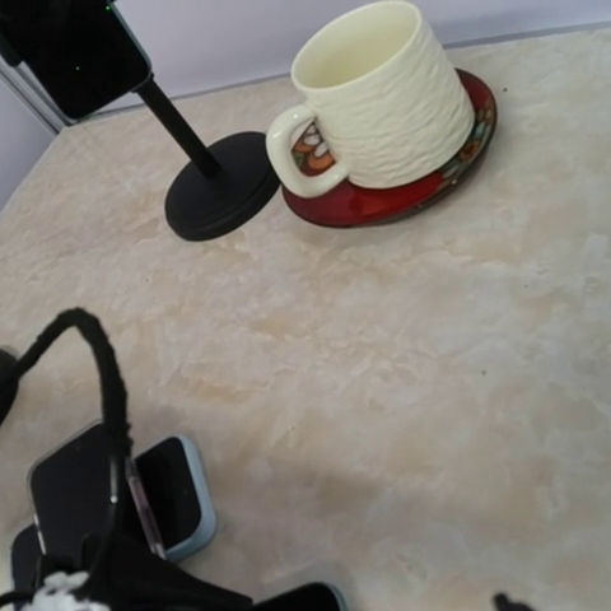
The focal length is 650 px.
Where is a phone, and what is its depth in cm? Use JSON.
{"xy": [79, 47], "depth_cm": 39.5}
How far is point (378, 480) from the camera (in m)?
0.309
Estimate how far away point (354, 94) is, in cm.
36.4
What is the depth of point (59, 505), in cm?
37.4
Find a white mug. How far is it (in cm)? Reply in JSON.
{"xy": [390, 108], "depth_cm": 36.8}
